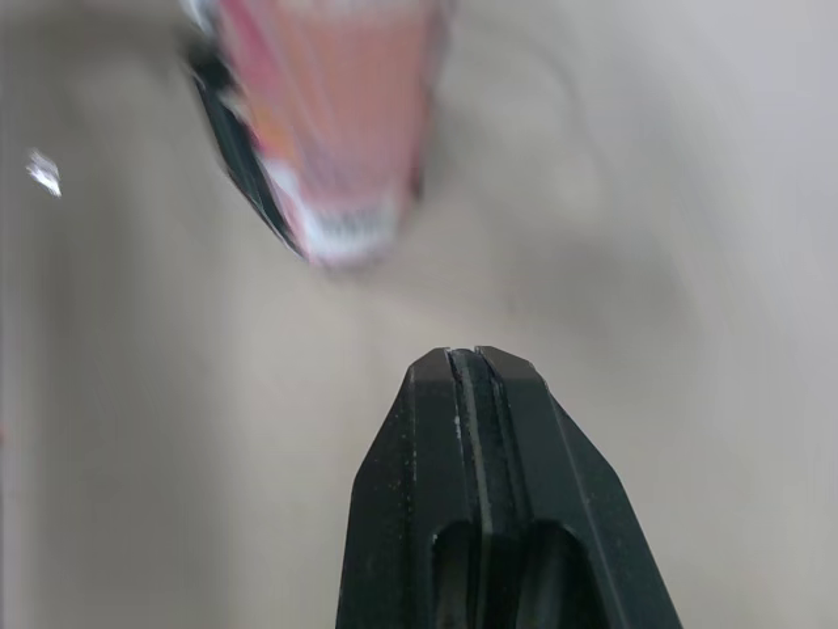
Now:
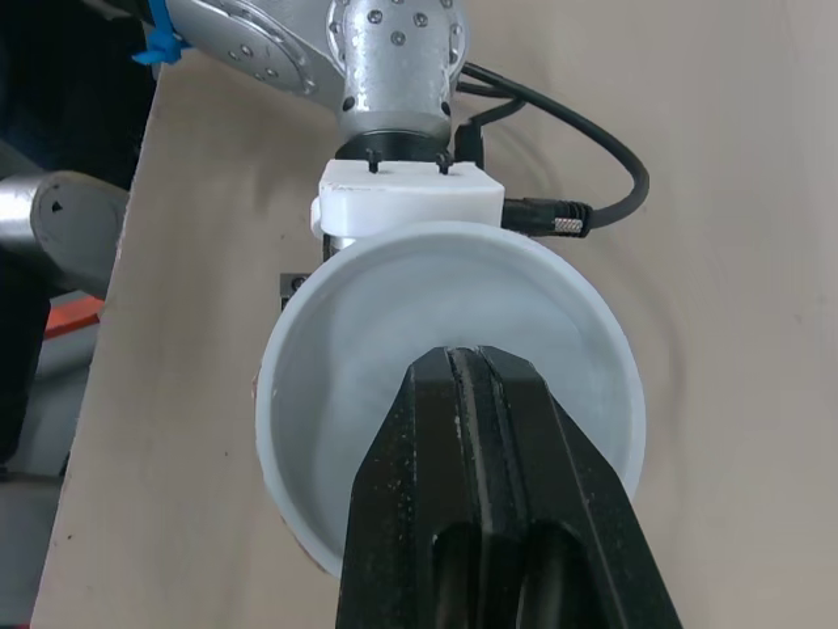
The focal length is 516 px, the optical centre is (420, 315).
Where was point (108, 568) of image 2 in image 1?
[64, 500]
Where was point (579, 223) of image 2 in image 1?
moved
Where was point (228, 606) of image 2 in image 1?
[197, 498]
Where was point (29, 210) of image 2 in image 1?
out of view
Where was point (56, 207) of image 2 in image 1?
out of view
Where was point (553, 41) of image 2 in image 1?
out of view
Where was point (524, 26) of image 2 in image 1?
out of view
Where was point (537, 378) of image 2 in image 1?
on the gripper
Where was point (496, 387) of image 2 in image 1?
on the gripper
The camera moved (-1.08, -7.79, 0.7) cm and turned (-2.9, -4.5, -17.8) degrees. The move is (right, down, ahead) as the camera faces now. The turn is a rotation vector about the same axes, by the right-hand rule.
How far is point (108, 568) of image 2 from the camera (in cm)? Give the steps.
Match in image 1: (64, 500)
Lens distortion: small
Without the rotation = (64, 500) rotated by (2.9, 4.5, 17.8) degrees = (91, 359)
Parallax in y = 359 − 568 = -209 px
Pixels from centre = 359 − 315 = 44 px
Depth = (focal length × move down − pixels from centre × move ahead) / parallax = (516 × (-7.79) − 44 × 0.7) / (-209) = (-4019.64 − 30.8) / (-209) = -4050.44 / (-209) = 19.4 cm
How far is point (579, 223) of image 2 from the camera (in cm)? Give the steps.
Match in image 1: it moved, so can't triangulate
Depth ≈ 16.3 cm
